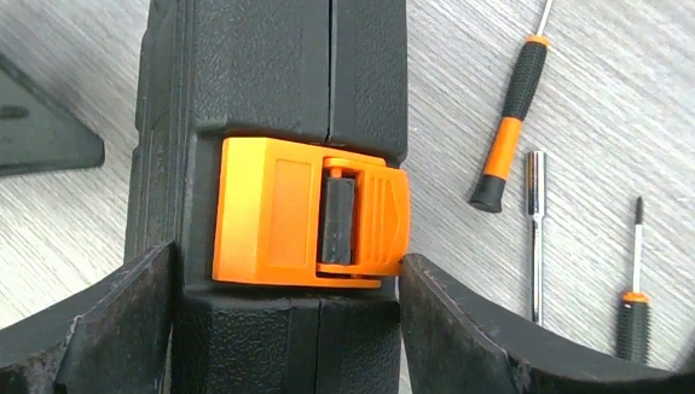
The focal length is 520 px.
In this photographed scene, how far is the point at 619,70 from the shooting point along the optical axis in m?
0.29

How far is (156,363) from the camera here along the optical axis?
123 mm

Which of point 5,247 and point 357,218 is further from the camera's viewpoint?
point 5,247

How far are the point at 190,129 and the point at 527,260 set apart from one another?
0.661ft

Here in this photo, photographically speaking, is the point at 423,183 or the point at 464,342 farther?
the point at 423,183

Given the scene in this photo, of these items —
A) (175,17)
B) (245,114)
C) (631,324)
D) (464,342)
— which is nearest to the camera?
(464,342)

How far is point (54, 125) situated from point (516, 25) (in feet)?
0.77

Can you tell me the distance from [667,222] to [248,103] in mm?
242

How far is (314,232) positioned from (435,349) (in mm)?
42

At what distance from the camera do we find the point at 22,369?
0.06 meters

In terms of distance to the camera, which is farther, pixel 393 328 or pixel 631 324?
pixel 631 324

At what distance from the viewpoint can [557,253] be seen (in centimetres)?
27.6

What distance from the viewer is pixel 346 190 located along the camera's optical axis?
141mm

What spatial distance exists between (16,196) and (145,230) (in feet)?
0.49

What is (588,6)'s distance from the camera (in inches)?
11.56

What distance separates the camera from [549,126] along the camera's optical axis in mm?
284

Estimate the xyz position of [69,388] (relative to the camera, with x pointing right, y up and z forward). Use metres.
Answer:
(-0.042, -0.029, 0.075)

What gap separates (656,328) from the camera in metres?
0.27

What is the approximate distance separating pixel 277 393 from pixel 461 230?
16.9cm

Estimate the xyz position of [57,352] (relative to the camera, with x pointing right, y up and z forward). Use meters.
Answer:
(-0.043, -0.023, 0.074)

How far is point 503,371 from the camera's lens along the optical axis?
0.251 ft

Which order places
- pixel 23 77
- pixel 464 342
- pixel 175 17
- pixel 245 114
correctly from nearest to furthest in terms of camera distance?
pixel 464 342, pixel 245 114, pixel 175 17, pixel 23 77

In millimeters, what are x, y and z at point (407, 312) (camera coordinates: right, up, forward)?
(15, -30, 136)
